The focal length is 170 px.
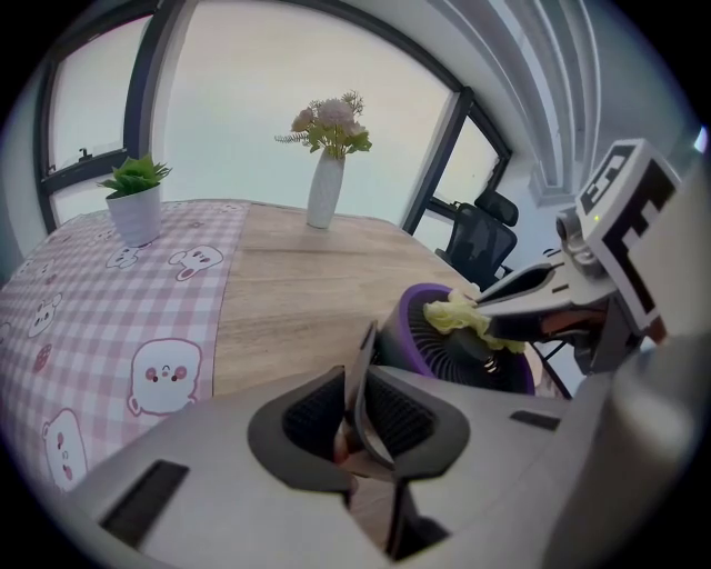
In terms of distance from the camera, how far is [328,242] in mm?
369

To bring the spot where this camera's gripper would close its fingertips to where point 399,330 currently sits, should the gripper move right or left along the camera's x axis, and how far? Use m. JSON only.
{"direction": "right", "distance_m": 0.024}

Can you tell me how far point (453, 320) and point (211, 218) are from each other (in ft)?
1.624

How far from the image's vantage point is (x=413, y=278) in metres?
0.362

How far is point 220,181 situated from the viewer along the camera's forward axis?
2.054 feet

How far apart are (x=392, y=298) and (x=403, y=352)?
17.4cm

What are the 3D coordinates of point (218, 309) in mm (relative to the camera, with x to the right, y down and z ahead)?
(-154, 29, 158)

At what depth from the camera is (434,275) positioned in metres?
0.418

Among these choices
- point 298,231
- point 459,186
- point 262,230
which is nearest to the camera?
point 262,230

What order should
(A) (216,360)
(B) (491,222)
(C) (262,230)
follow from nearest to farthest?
(A) (216,360), (C) (262,230), (B) (491,222)

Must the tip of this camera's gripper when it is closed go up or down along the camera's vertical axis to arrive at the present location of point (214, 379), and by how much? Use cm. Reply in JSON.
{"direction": "down", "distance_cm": 2.8}

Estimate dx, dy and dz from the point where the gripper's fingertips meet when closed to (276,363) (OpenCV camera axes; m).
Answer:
(-0.082, 0.022, 0.030)

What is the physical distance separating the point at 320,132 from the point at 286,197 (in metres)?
0.646

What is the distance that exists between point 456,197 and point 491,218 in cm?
44.6

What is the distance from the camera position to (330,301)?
22.7 cm

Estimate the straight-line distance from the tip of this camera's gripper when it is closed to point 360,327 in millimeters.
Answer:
98

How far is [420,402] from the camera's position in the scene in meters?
0.062

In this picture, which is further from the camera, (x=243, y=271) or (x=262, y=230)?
(x=262, y=230)

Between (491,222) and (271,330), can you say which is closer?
(271,330)

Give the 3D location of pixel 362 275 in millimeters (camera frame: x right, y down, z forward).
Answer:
(15, -17, 306)

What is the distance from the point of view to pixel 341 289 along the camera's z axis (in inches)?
10.06

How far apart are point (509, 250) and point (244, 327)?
4.968ft

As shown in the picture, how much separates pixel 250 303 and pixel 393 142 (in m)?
1.166

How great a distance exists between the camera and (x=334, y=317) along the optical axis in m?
0.209

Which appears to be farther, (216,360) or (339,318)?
(339,318)

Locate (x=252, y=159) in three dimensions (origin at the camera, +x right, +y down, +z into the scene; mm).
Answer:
(-498, -611, 632)

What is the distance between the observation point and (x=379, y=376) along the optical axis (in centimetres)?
9.3
